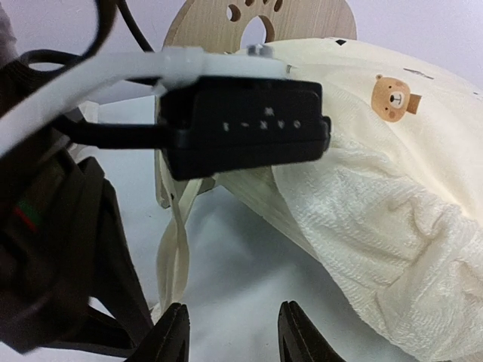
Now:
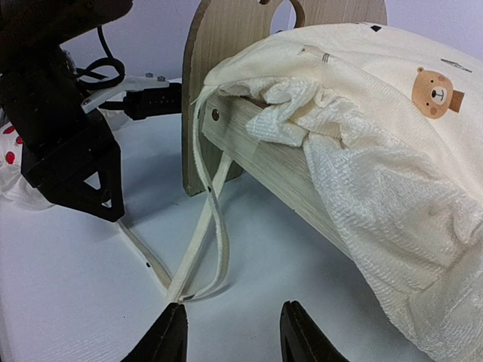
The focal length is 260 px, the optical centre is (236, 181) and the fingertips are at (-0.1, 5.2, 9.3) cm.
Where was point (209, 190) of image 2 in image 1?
[172, 197]
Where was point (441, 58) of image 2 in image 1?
[403, 67]
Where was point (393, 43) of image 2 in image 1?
[357, 55]
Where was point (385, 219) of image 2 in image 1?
[345, 215]
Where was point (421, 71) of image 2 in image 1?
[380, 78]
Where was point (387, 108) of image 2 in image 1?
[346, 114]
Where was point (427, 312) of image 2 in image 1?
[395, 305]
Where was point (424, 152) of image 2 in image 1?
[382, 152]
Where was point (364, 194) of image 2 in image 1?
[325, 194]
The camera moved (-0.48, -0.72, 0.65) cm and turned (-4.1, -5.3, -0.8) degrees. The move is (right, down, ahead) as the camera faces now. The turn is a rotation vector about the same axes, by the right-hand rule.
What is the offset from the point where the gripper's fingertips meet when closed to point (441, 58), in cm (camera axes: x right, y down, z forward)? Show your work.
Same point in image 1: (403, 67)
Lens distortion: too large to triangulate
Depth ≈ 14.1 cm
Right of the camera ≈ 15.8 cm
Down from the camera ≈ -9.5 cm
From the fingertips = (right, down, depth) − fingertips = (15.8, -9.5, 14.1) − (-0.1, 5.2, 9.3) = (15.9, -14.7, 4.8) cm
Between the fingers? no
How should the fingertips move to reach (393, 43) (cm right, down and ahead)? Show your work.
Same point in image 1: (357, 55)
Lens distortion: too large to triangulate
Depth ≈ 15.1 cm
Right of the camera ≈ 11.8 cm
Down from the camera ≈ -10.4 cm
From the fingertips = (right, down, depth) − fingertips = (11.8, -10.4, 15.1) − (-0.1, 5.2, 9.3) = (11.9, -15.6, 5.8) cm
Between the fingers? no
